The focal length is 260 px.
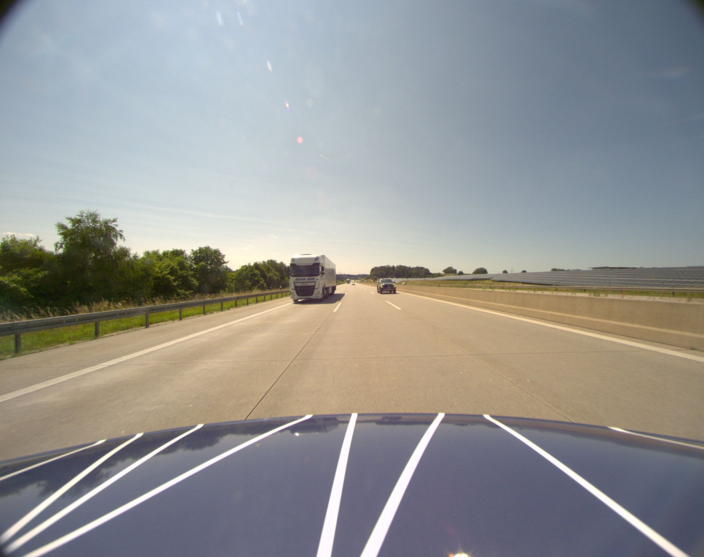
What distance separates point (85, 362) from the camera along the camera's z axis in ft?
19.6

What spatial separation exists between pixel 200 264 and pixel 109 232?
69.2ft

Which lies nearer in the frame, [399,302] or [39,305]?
[399,302]

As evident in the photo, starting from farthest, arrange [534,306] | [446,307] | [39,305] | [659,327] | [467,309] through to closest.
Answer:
[39,305], [446,307], [467,309], [534,306], [659,327]

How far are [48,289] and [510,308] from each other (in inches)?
1559

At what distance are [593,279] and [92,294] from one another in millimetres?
87704

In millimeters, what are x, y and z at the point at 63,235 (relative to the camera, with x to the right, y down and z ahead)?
(-28426, -4238, 25847)

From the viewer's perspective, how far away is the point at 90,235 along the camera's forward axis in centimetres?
2615

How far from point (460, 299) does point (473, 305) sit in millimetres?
2036

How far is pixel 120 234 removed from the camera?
28.5 m

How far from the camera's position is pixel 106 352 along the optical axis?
6.96 metres

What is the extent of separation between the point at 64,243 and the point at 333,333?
3283cm

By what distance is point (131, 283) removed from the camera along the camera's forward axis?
98.7 feet

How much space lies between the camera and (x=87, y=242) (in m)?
25.4

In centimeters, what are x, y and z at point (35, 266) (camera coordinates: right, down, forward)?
(-2957, -108, 2444)

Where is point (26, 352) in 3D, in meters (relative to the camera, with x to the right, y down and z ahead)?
(-8.83, 2.01, 7.05)

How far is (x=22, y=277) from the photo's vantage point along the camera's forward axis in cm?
2274

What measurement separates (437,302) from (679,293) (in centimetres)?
2395

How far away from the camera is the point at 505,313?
36.5 ft

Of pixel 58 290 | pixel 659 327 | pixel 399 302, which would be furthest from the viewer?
pixel 58 290

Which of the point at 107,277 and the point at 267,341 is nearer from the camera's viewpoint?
the point at 267,341

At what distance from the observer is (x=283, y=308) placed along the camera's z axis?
16.8 meters
